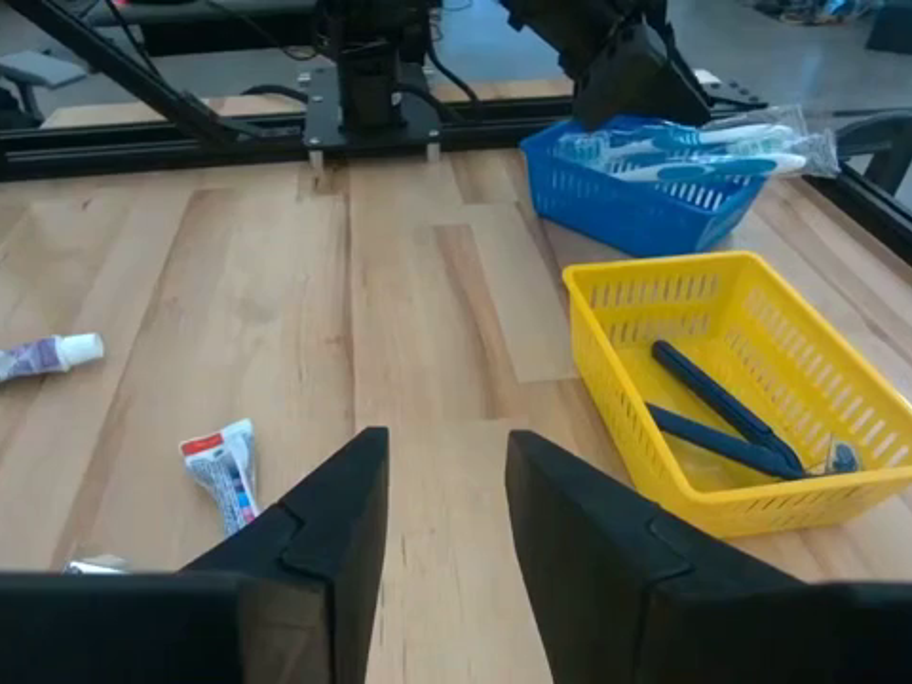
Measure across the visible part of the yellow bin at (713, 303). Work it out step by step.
Physical span ≈ 16.5 cm
Edge pixels: (587, 264), (846, 518)
Span in the image = √((846 − 587)² + (518 − 264)²) = 363 px
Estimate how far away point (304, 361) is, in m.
0.367
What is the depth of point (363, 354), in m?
0.371
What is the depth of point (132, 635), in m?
0.034
